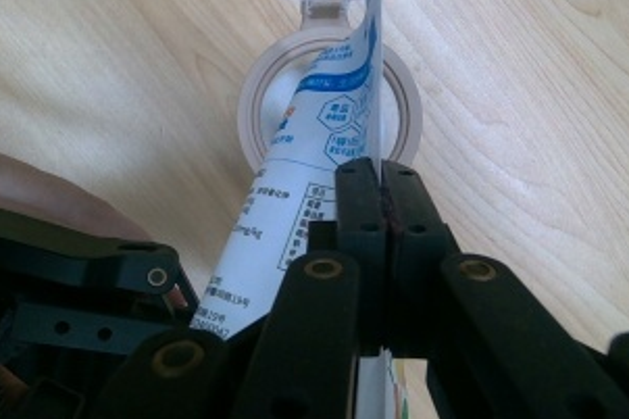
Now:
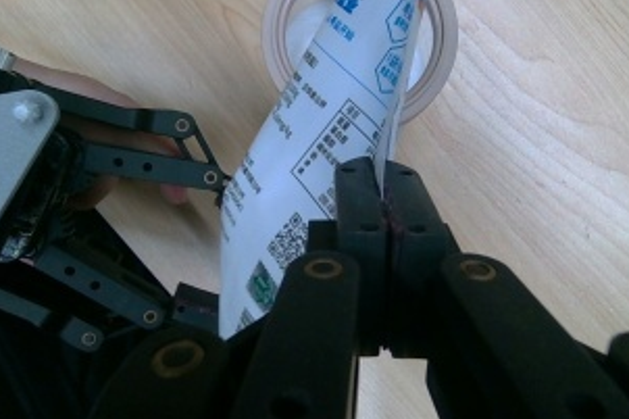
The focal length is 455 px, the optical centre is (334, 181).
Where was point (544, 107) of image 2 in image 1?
[498, 168]
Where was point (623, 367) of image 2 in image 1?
on the gripper
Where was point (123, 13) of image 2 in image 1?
[93, 55]
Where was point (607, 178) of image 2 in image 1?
[550, 235]
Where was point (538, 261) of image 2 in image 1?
hidden
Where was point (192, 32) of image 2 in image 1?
[164, 79]
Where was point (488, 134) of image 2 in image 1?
[445, 191]
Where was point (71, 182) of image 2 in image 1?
moved
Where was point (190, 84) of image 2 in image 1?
[160, 130]
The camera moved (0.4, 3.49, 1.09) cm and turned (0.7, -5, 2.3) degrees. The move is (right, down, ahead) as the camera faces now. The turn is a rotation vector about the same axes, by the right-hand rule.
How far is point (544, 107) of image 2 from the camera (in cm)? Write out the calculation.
In image 1: (498, 168)
Lens distortion: small
With the camera's turn undone = (498, 168) rotated by (-0.7, 5, -2.3) degrees = (544, 166)
Parallax in y = 166 - 107 = 59 px
Pixels from centre = 166 - 181 = -15 px
Depth = (focal length × move down - pixels from centre × move ahead) / parallax = (455 × 3.49 - (-15) × 1.09) / 59 = (1587.95 - (-16.35)) / 59 = 1604.3 / 59 = 27.2 cm
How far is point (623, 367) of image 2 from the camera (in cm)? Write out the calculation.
In image 1: it moves with the camera, so can't triangulate
Estimated depth ≈ 5.6 cm
